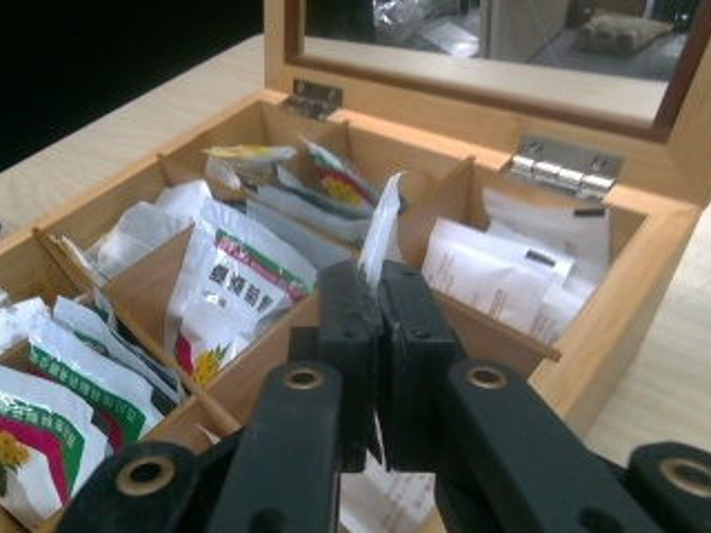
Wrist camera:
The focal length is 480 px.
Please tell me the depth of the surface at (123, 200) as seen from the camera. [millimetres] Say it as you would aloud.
two hundred thirty-four millimetres
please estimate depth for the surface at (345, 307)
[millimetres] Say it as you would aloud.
eighty-seven millimetres
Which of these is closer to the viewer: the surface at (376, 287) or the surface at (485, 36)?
the surface at (376, 287)
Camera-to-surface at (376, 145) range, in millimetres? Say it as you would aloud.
two hundred thirty millimetres
